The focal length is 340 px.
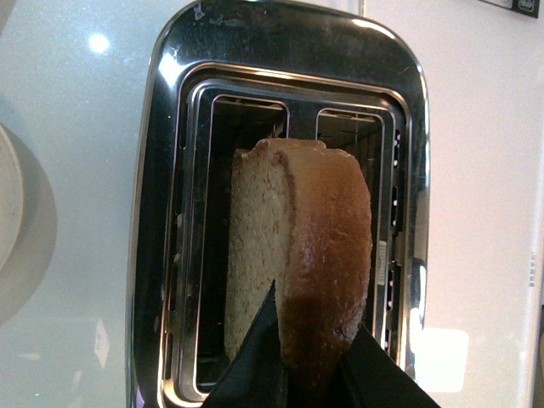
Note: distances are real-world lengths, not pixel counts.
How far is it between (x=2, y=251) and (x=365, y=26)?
34.0cm

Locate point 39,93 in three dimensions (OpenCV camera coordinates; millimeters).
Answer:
(-218, -107, 314)

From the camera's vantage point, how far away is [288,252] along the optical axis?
0.213ft

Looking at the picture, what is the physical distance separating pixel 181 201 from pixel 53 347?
25.7cm

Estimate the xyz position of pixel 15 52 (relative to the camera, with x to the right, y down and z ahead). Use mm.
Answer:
(-237, -144, 310)

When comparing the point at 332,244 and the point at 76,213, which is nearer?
the point at 332,244

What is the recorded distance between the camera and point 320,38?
174 millimetres

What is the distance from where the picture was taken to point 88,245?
0.32 metres

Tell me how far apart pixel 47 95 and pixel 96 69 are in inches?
2.02

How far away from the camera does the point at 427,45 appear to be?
1.362 feet

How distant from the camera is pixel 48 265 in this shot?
311 mm

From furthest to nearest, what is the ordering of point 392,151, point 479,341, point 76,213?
1. point 479,341
2. point 76,213
3. point 392,151

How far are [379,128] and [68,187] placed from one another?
11.18 inches

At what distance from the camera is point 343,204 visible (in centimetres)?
6.8

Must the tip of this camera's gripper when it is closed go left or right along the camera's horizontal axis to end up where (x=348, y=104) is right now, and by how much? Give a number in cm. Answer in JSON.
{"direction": "right", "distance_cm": 3.3}

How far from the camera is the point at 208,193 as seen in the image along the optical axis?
16.8 centimetres

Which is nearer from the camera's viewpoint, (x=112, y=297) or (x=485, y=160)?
(x=112, y=297)

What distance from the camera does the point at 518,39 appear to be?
44.9cm

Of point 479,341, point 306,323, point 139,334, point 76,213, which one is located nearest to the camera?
point 306,323

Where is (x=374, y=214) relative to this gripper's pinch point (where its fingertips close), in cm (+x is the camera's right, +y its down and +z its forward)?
(4.9, -1.9, 8.9)

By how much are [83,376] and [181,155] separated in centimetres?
27.6

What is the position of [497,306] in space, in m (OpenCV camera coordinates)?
(0.289, 0.126, 0.429)

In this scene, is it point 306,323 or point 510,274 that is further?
point 510,274

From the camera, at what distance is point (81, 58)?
32.3 cm

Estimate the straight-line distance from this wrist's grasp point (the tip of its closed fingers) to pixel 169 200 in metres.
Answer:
0.08

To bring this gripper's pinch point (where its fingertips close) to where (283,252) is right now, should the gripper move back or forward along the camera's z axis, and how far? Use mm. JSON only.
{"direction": "back", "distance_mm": 34}
